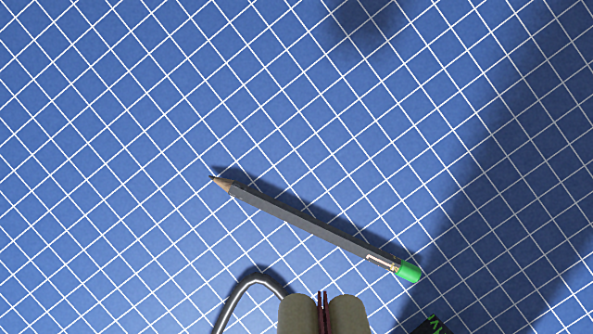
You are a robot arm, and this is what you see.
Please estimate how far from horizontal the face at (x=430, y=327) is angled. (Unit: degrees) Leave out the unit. 90
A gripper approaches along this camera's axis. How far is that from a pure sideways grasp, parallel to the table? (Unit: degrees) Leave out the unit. 81
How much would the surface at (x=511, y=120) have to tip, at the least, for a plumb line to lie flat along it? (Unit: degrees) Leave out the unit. 90
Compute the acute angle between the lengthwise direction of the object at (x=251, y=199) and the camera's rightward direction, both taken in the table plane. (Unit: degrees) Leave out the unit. 26
